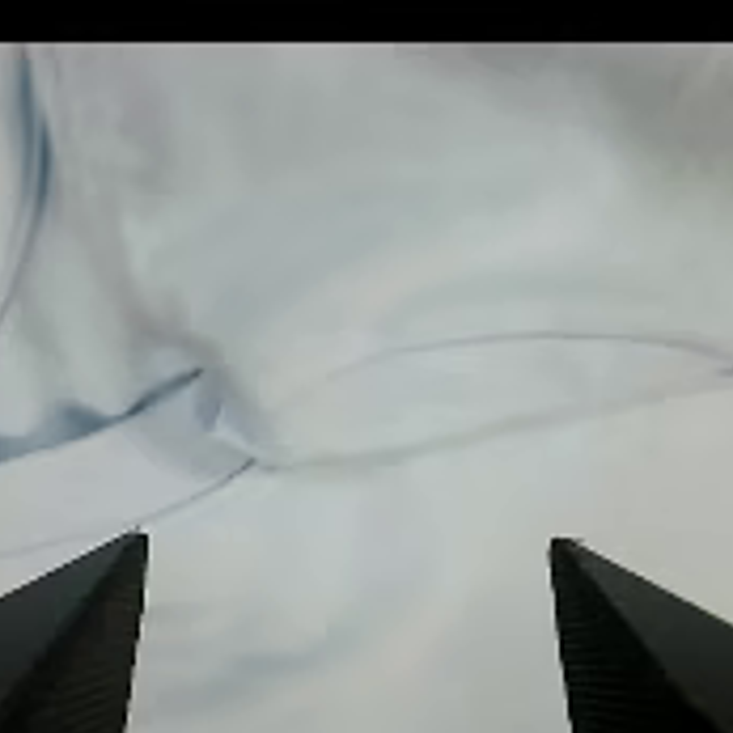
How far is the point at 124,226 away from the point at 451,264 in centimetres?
7.2

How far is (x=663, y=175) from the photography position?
24.3 cm

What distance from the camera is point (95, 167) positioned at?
200 mm

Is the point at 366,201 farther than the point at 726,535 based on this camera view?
No

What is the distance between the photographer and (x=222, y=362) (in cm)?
22.3

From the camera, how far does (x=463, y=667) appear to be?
28.4cm

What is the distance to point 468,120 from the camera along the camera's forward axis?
0.713 ft

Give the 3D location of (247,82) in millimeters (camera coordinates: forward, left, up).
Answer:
(200, 23, 55)

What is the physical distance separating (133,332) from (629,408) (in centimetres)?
13.2

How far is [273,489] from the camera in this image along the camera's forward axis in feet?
0.784

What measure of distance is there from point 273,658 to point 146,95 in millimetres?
141

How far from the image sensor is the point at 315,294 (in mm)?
223

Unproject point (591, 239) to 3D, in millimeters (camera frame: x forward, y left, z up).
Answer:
(242, -53, 30)

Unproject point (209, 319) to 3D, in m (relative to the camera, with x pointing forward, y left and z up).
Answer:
(0.219, 0.034, 0.010)

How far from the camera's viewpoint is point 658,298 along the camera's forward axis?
258 mm

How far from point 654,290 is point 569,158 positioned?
1.81 inches

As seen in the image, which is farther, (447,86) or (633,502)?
(633,502)

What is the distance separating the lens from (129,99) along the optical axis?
0.196 m

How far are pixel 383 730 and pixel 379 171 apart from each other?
0.158 metres

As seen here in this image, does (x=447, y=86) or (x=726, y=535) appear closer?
(x=447, y=86)

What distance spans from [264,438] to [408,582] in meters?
0.061
